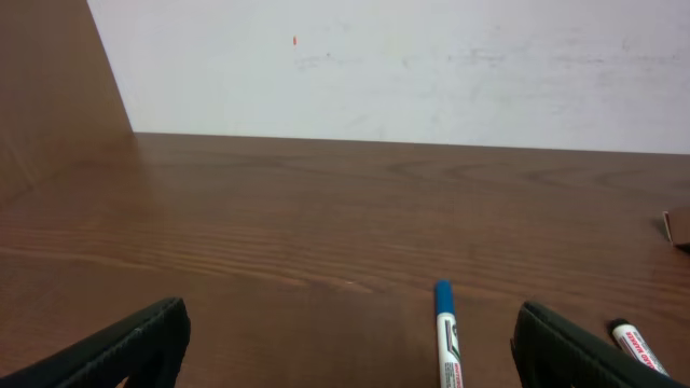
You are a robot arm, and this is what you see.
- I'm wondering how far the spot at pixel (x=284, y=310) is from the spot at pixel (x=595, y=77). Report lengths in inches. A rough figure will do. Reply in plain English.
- Measured point to point, the spot at pixel (x=595, y=77) and the spot at pixel (x=284, y=310) are 21 inches apart.
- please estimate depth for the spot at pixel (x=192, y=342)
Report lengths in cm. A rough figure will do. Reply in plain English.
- Along the camera's viewing axis, the spot at pixel (x=192, y=342) is 28 centimetres out.
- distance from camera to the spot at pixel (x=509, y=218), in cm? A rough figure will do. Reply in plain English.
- In camera coordinates, the spot at pixel (x=509, y=218) has a depth of 42 centimetres.
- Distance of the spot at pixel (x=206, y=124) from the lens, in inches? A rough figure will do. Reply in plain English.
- The camera is separated from the spot at pixel (x=206, y=124) by 27 inches.
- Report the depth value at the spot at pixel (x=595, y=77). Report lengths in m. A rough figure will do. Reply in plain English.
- From the viewpoint of this photo, the spot at pixel (x=595, y=77) is 0.51 metres away.
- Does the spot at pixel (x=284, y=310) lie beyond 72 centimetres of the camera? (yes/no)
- No.
